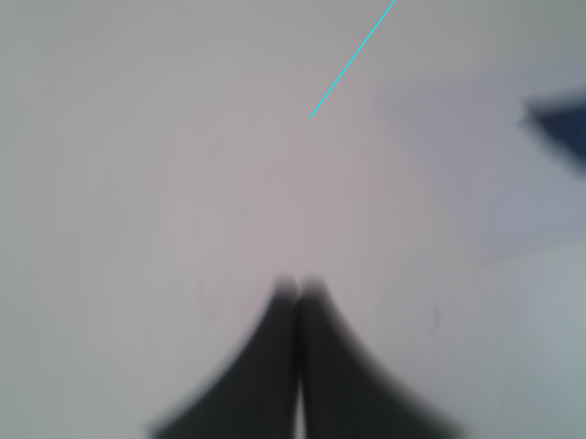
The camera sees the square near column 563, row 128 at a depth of 0.384 m.
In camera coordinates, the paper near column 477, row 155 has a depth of 0.363 m.
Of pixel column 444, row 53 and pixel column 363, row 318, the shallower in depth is pixel column 363, row 318.
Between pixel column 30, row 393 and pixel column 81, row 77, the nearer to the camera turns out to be pixel column 30, row 393.
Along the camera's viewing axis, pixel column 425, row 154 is 0.368 m out.
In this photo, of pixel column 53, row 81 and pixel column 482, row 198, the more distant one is pixel column 53, row 81.
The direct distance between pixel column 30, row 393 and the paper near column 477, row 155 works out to 0.340 m.
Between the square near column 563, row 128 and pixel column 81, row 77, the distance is 0.474 m.
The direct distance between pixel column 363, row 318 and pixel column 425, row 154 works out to 0.166 m.
